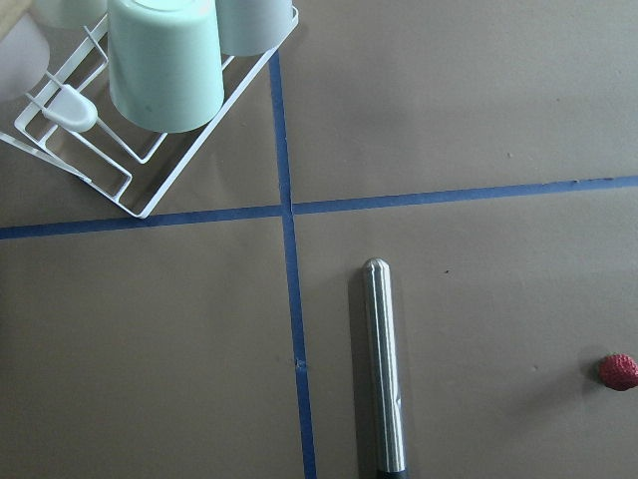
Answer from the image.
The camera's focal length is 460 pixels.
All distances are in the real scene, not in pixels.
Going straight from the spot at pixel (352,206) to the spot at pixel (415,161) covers 7.0 centimeters.
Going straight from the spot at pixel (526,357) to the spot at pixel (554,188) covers 15.4 centimeters.
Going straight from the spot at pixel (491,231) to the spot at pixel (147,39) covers 31.2 centimeters.
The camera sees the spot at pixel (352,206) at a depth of 40.7 centimeters.
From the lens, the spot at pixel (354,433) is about 39.3 centimeters away.
